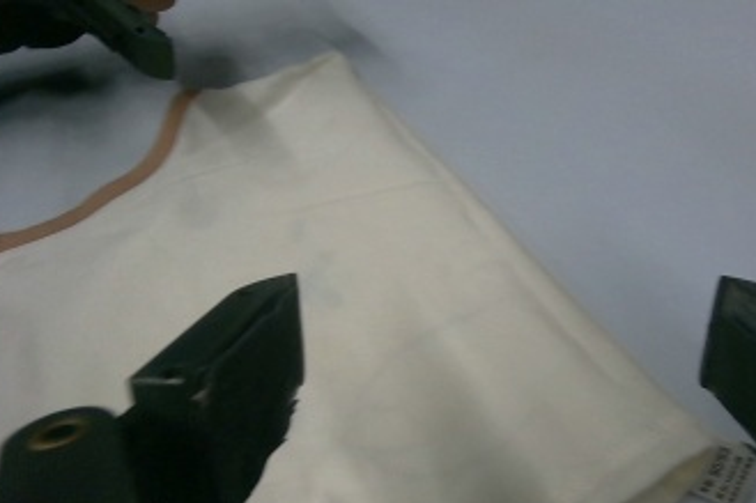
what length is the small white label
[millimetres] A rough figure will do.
It's 18 mm long.
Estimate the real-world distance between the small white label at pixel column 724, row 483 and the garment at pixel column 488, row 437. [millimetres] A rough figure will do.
Somewhere around 66 mm.
